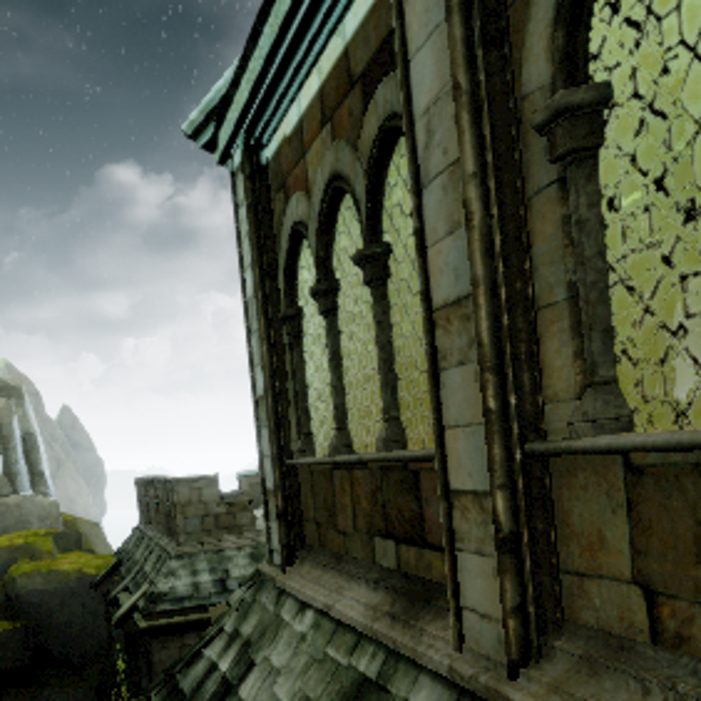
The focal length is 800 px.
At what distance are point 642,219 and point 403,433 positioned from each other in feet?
6.94

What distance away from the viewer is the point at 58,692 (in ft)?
96.8

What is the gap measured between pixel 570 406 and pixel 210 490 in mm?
20101

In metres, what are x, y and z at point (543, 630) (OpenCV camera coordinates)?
(0.81, 1.19, 3.24)

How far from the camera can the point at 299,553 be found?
6.74m

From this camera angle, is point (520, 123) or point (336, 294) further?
point (336, 294)

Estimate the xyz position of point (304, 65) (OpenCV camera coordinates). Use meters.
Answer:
(-0.33, -1.93, 5.91)

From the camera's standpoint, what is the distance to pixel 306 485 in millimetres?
6608

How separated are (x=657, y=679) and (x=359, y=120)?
3668mm

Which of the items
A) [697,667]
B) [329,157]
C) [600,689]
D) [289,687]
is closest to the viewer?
[697,667]

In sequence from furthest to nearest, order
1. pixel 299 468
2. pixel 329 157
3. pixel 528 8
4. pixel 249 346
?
pixel 249 346, pixel 299 468, pixel 329 157, pixel 528 8

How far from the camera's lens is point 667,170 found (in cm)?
875

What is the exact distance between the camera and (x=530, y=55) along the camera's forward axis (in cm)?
334

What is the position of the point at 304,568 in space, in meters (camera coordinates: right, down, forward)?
(-0.39, 1.86, 6.50)

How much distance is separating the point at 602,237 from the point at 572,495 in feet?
3.23

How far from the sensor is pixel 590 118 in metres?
3.08

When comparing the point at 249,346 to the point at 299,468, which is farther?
the point at 249,346

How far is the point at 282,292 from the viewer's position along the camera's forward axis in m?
6.96

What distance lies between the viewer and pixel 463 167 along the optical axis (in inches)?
138

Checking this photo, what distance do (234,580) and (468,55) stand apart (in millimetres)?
19452

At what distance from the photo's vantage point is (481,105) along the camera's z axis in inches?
140

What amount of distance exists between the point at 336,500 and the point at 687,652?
3555 mm

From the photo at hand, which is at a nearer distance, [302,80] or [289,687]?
[289,687]
